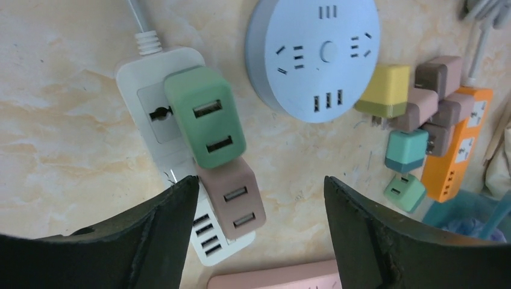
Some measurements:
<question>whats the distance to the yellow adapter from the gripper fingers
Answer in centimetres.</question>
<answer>14.8 cm.</answer>
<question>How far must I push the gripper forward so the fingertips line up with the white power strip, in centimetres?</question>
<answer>3.5 cm.</answer>
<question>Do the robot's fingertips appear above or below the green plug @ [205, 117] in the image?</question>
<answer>Below.</answer>
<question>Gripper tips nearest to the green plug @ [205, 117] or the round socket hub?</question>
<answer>The green plug.</answer>
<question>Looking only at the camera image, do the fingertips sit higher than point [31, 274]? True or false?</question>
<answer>True.</answer>
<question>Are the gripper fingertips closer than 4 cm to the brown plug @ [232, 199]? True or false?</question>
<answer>True.</answer>
